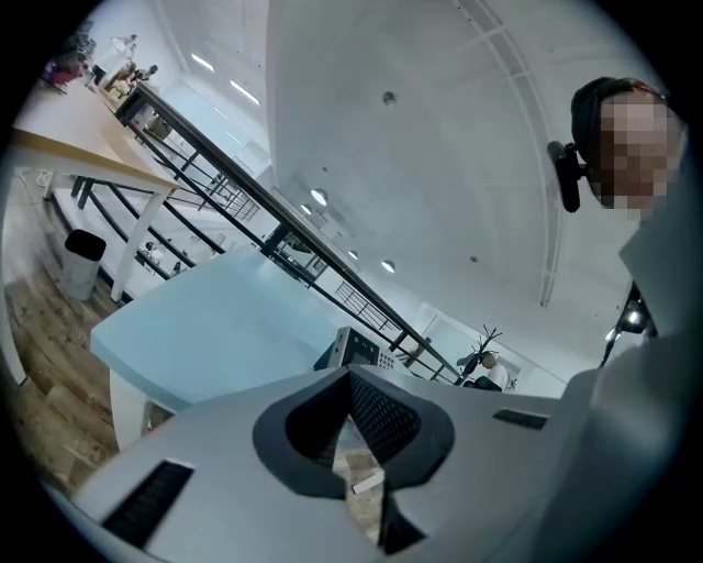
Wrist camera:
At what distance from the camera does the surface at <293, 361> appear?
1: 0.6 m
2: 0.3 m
2
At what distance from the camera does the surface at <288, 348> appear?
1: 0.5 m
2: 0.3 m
2
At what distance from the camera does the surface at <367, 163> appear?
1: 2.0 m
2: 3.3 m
2
